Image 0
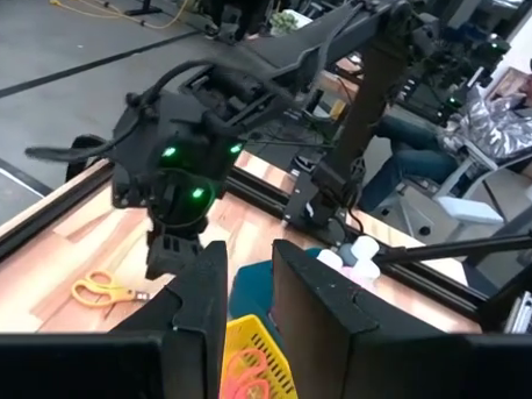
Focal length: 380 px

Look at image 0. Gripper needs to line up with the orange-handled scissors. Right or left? Left.
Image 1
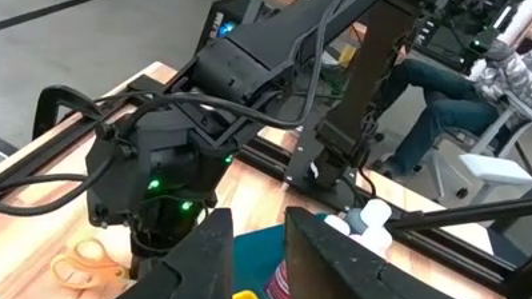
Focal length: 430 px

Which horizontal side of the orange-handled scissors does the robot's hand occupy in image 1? Right.
